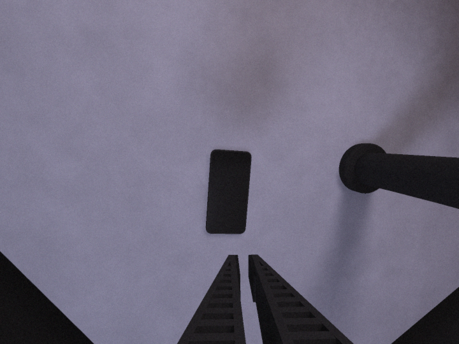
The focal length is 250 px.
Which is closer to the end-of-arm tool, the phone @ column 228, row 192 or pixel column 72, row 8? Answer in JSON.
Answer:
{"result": "phone @ column 228, row 192"}
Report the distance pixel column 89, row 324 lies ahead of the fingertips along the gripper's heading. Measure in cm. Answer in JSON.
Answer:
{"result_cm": 24.4}
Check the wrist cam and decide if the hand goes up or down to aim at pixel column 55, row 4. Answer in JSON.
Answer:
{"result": "up"}
